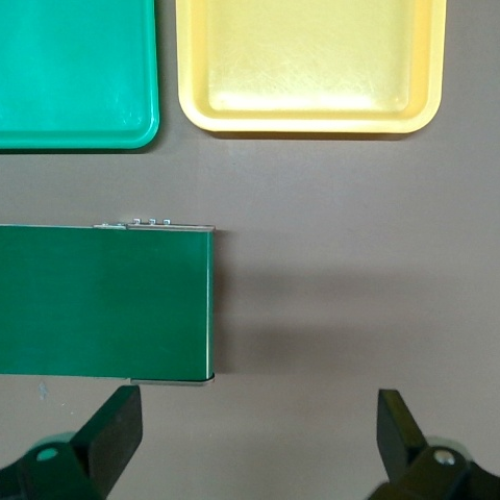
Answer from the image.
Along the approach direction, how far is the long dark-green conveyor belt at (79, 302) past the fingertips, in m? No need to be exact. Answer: 0.23
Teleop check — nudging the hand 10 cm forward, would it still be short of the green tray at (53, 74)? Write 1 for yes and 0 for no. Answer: 1
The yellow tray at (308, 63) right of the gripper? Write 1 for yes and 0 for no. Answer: 1
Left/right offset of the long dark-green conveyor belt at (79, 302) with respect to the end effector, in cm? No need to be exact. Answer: left: 19
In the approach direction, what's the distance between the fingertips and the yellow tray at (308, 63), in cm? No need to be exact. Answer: 29
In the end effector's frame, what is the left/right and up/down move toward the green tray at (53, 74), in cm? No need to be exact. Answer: left: 24, up: 22
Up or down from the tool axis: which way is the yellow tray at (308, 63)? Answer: up
